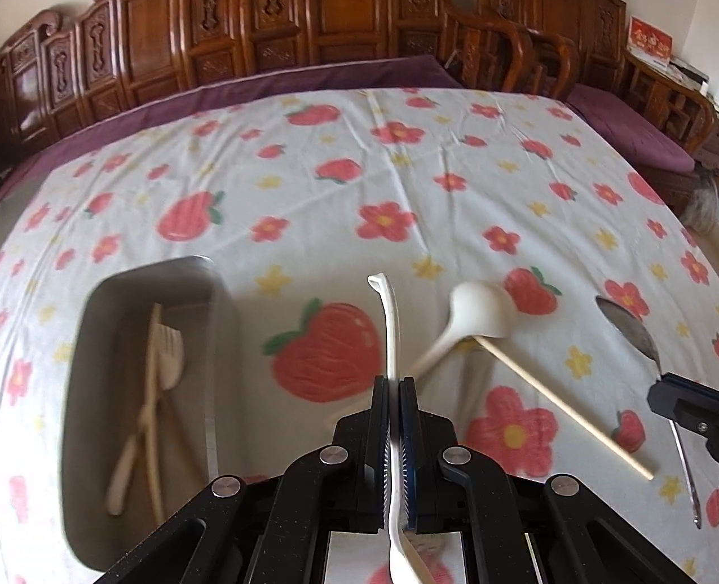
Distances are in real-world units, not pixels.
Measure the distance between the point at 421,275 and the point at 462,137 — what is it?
0.843 feet

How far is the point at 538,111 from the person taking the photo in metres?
0.499

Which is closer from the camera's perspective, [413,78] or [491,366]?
[491,366]

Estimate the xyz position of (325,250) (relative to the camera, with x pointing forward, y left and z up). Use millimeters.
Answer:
(298, 30, 36)

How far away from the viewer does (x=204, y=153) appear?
421mm

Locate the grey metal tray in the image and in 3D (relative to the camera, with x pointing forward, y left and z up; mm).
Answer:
(226, 324), at (219, 89, -21)

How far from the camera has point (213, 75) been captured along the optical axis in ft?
3.160

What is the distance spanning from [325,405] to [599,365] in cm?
21.0

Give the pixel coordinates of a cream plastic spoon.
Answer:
(389,335)

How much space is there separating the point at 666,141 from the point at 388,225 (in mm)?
1132

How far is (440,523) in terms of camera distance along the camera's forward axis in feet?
0.201

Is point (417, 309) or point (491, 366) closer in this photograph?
point (491, 366)

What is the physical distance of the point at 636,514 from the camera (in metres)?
0.145

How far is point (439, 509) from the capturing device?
62 millimetres

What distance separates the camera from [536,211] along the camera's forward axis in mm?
327

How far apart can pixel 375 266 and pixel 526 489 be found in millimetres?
230

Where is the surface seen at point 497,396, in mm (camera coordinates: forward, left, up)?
(214, -92, -70)

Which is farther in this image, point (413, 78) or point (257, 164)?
point (413, 78)

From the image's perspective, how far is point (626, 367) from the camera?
215mm
